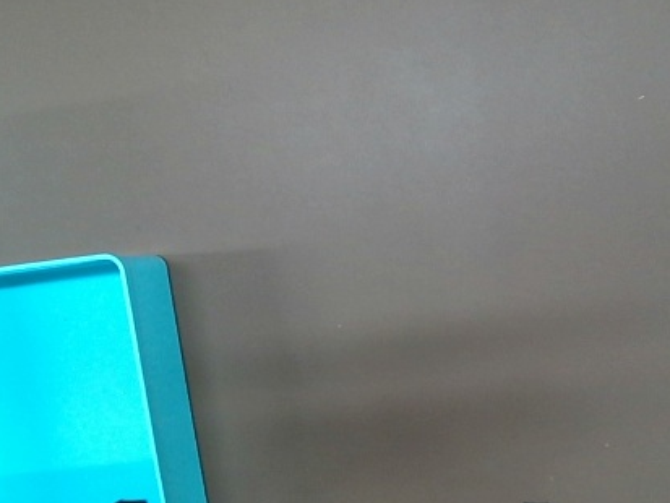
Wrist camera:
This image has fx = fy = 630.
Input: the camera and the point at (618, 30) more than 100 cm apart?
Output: Nope
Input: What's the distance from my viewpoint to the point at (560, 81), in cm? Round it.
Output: 49 cm
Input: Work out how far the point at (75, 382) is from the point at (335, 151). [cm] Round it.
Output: 30 cm
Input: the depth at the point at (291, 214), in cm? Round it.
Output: 53 cm
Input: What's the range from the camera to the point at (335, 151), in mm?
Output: 521 mm
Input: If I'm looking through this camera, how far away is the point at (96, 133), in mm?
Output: 547 mm
